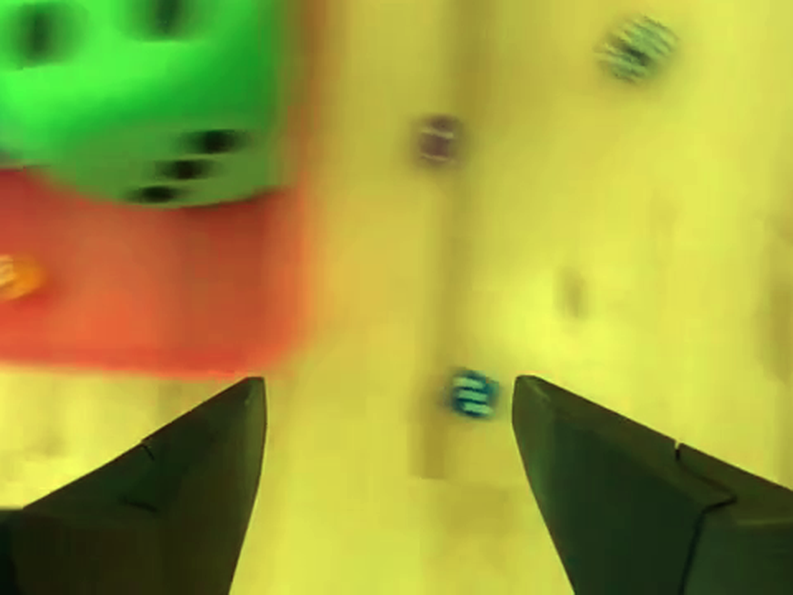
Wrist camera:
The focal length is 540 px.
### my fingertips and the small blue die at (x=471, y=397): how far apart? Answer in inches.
around 2.9 in

